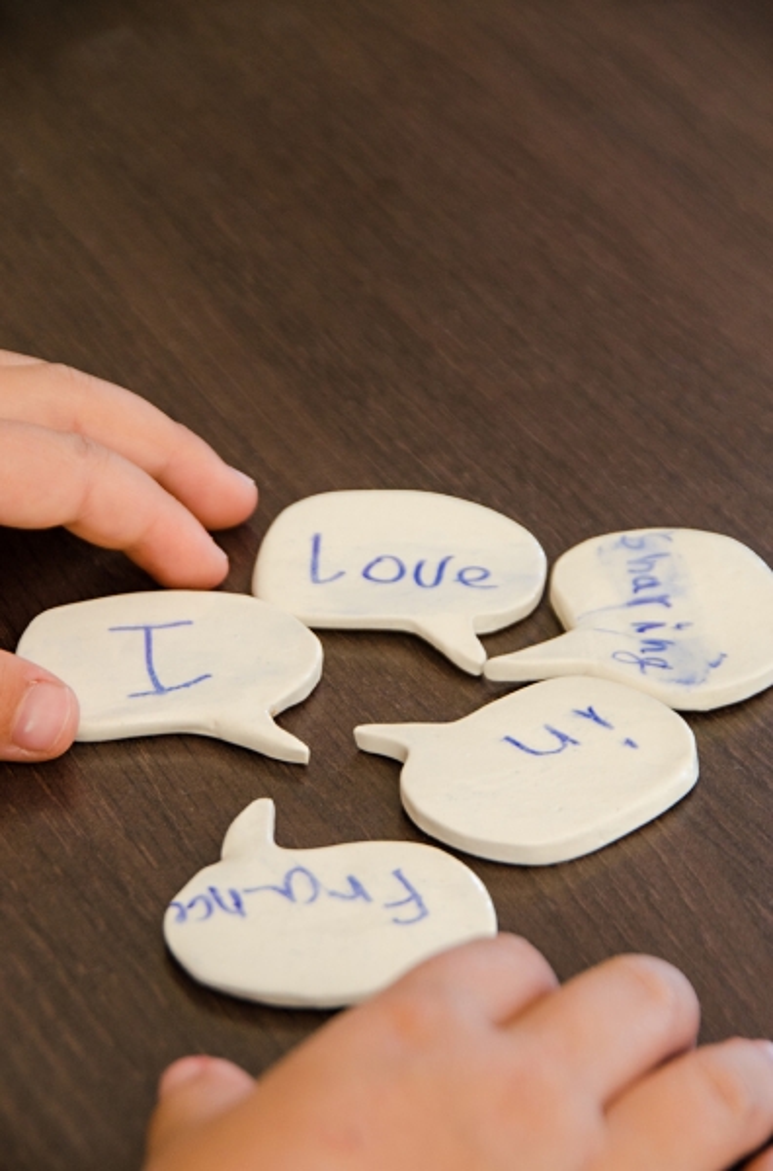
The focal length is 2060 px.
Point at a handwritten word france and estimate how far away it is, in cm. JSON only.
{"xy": [303, 896], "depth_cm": 30.0}
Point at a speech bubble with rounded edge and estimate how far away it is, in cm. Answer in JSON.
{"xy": [543, 771], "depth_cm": 31.7}
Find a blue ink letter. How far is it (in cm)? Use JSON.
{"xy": [151, 664], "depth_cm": 33.8}
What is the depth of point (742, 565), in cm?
35.8
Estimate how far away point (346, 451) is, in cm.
39.0
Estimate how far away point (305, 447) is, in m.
0.392
